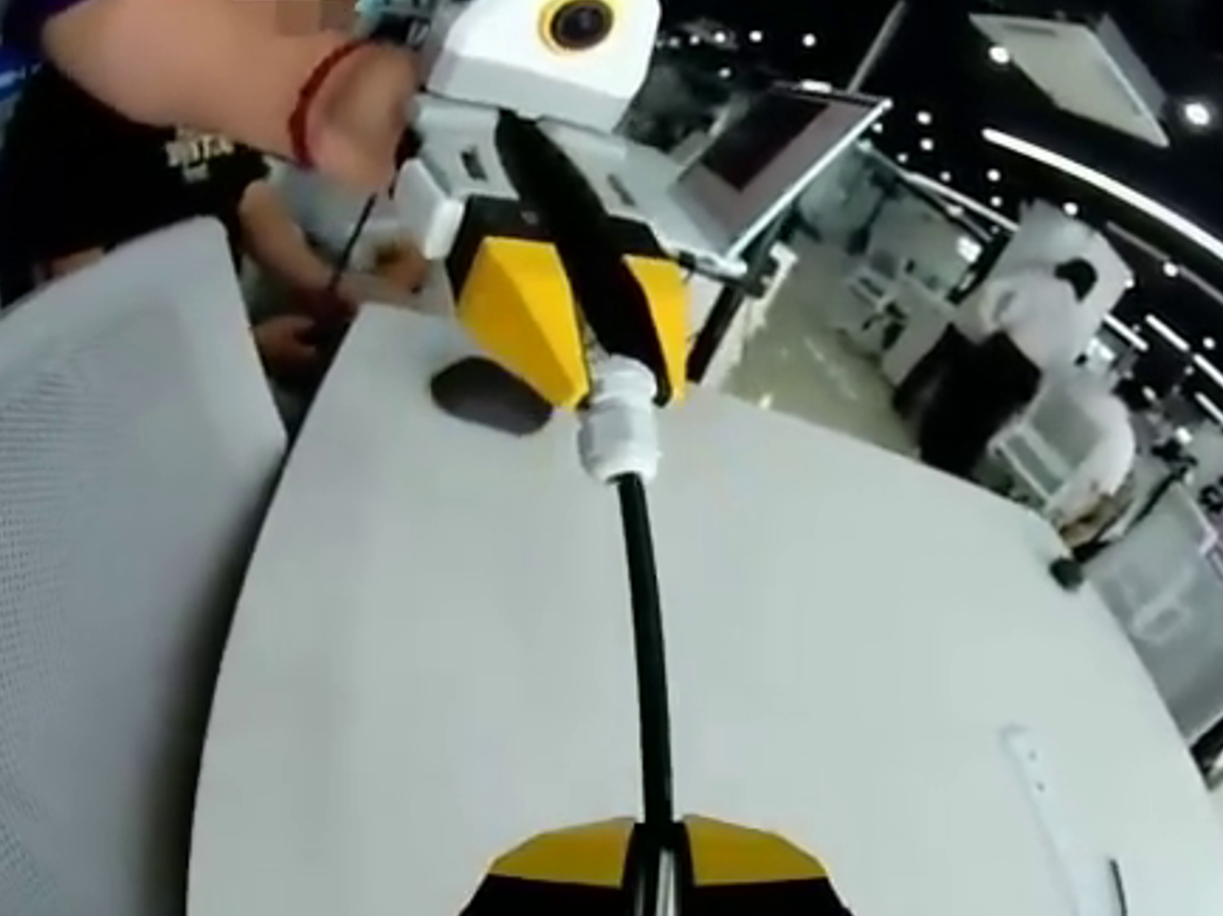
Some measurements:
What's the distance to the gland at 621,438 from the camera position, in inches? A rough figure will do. 5 in.
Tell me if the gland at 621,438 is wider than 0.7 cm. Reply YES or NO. YES
